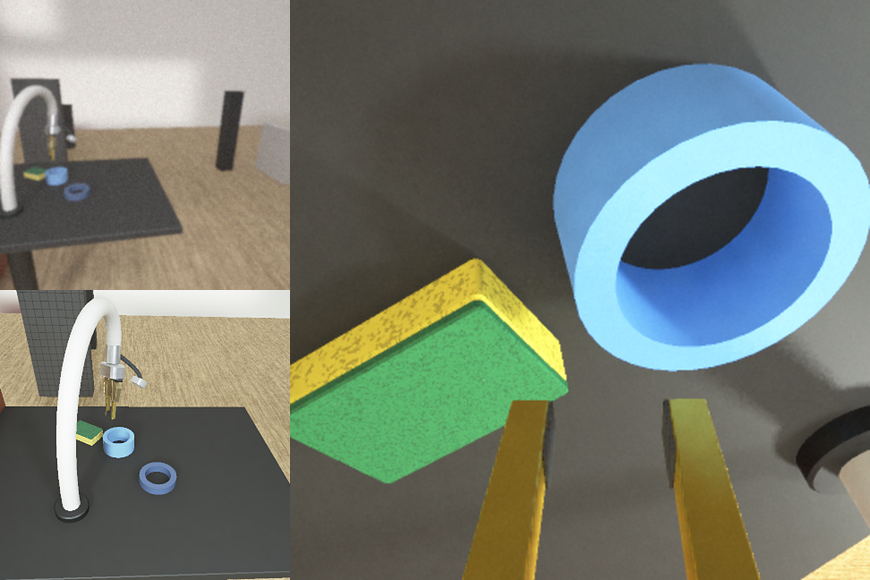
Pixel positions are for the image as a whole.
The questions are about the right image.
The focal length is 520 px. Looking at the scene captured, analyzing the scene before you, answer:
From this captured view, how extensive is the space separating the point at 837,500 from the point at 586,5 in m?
0.459

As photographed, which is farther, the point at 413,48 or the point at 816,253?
the point at 816,253

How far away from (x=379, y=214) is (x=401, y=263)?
0.023 metres

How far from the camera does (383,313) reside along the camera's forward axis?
0.217 meters

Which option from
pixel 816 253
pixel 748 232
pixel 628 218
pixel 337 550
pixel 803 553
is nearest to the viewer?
pixel 628 218

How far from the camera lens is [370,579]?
1.242ft

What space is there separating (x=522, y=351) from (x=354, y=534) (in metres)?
0.219

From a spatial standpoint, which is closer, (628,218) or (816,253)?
(628,218)

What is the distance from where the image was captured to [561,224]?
18.4 centimetres

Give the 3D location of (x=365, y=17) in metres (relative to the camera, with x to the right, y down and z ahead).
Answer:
(-0.061, -0.078, 0.150)

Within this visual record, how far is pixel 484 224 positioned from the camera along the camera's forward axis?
0.201 m

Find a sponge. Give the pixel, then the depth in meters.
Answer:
(422, 376), 0.205 meters

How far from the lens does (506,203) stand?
0.197m

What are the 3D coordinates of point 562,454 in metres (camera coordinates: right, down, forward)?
(-0.011, 0.101, 0.318)

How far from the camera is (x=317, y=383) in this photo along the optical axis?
8.20 inches

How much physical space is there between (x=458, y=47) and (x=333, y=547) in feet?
1.063

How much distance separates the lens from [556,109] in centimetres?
17.7

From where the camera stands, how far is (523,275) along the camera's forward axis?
8.71 inches
